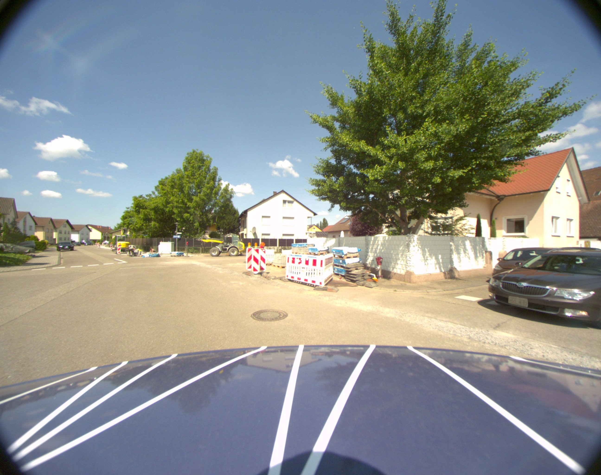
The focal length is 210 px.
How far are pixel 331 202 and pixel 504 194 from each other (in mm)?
14402

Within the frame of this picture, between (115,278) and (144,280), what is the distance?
1815 mm

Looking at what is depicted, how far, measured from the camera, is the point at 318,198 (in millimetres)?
11398

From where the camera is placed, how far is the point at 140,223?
91.5ft

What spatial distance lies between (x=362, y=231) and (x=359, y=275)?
1349 centimetres

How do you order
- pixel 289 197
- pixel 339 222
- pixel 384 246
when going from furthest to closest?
pixel 339 222 → pixel 289 197 → pixel 384 246

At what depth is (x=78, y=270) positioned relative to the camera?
1199 cm

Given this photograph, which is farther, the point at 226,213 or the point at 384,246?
the point at 226,213

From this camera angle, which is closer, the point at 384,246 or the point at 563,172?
the point at 384,246

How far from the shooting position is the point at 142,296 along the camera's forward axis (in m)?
6.14

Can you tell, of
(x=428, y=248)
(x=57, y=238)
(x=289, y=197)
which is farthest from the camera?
(x=57, y=238)

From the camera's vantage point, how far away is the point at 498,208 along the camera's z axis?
1621 centimetres

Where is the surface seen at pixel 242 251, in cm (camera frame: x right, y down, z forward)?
(-655, 125, 2337)

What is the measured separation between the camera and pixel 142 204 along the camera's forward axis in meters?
27.8

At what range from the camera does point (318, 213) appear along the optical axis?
1398 inches

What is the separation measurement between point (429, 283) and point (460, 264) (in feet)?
8.65

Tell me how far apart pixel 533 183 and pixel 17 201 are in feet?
263

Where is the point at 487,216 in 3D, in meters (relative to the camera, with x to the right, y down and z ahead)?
(14.32, -1.84, 16.27)

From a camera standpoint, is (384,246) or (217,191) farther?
(217,191)

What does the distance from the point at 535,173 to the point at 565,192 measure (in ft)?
9.60

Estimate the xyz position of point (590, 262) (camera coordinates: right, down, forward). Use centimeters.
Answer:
(673, 53, 492)

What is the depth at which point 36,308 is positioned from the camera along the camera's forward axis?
5.20 metres

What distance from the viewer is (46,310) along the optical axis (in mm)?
5038
